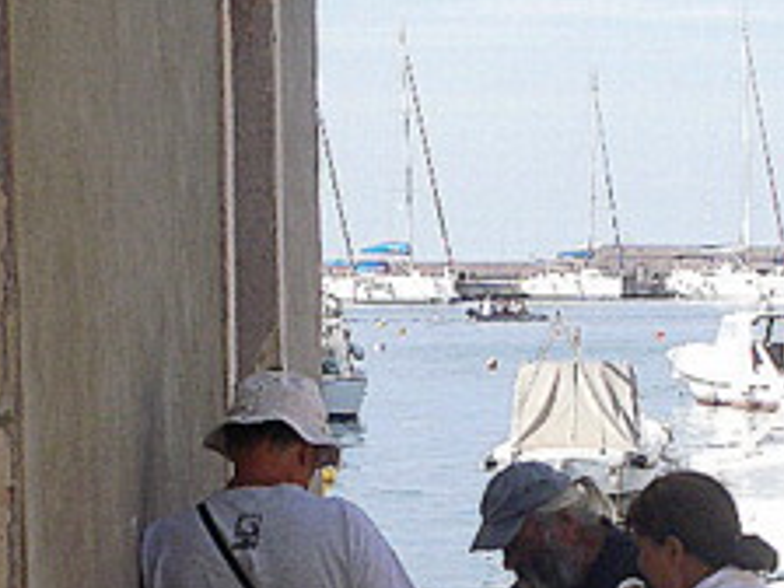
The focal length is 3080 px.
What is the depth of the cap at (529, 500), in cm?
651.8
